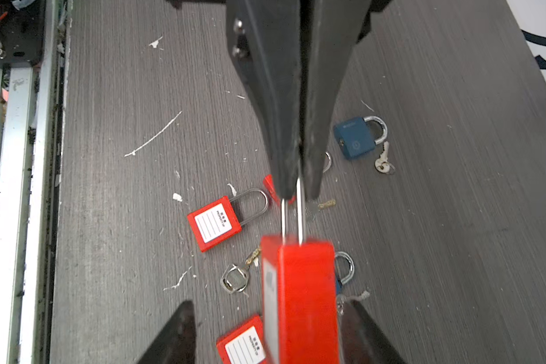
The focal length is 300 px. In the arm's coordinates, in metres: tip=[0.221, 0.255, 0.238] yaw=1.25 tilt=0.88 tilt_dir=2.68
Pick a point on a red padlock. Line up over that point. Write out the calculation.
Red padlock: pixel (303, 313)
Where the gripper would land: (266, 312)
Offset right in the image ~ 0.012 m
Offset up in the image ~ 0.000 m
Image right, in the arm's axes = (cos(yaw), sin(yaw)) = (cos(1.25), sin(1.25)) = (0.315, 0.949)
Image up, in the arm's axes = (-sin(yaw), cos(yaw)) = (-0.949, 0.315)
Move = offset right * image right + offset up * image up = 0.012 * (0.315, 0.949) + 0.000 * (-0.949, 0.315) = (0.004, 0.011) m
New position = tip + move = (0.221, 0.255) + (0.004, 0.011) = (0.225, 0.266) m
Length of the move = sqrt(0.004**2 + 0.011**2) = 0.012 m
Lined up before moving (within 0.02 m)? 0.012 < 0.02, so yes
